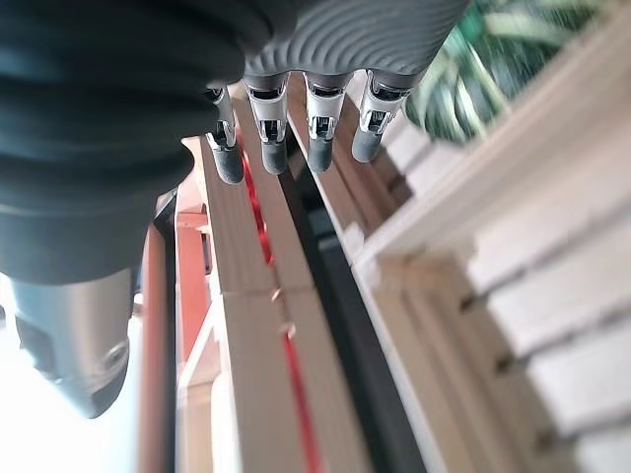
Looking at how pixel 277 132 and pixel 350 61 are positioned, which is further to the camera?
pixel 277 132

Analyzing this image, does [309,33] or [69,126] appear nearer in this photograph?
[69,126]

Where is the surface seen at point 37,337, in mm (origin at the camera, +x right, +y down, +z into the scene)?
(-55, 18, 66)

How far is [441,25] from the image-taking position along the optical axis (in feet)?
0.24

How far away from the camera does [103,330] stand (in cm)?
7.2

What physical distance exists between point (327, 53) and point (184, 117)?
0.04 m

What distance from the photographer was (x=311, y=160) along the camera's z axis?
192 mm

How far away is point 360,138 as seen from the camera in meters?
0.17

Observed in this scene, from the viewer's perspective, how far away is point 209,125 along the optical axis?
6.7cm

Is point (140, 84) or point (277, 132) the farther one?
point (277, 132)

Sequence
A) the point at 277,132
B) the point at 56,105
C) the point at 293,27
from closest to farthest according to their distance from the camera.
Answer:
the point at 56,105
the point at 293,27
the point at 277,132

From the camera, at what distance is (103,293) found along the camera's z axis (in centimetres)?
6.8

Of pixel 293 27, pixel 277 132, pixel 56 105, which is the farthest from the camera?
pixel 277 132

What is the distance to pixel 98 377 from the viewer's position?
0.08 metres

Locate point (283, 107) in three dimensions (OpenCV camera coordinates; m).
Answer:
(-0.008, -0.066, 0.143)

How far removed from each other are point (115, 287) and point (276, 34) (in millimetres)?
64

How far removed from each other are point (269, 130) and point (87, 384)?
0.13 m

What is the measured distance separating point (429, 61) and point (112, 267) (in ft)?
0.32

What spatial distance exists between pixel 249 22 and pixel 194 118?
0.064 feet

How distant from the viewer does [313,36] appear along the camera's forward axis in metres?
0.07

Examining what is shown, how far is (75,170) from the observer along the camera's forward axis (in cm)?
5.0

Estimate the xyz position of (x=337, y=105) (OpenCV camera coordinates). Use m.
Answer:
(0.018, -0.072, 0.154)
